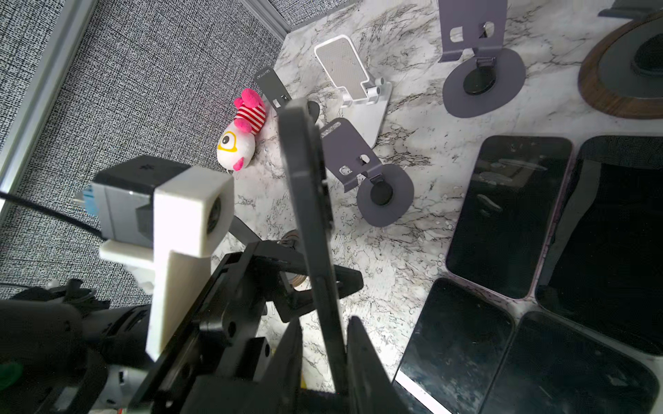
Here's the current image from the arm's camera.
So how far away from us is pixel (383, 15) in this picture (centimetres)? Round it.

44 cm

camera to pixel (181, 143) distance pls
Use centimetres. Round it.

65 cm

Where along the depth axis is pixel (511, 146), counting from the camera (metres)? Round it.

0.23 m

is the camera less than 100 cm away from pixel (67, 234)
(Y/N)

Y

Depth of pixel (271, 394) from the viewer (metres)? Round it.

0.06 m

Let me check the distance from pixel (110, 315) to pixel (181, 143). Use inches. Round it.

23 in

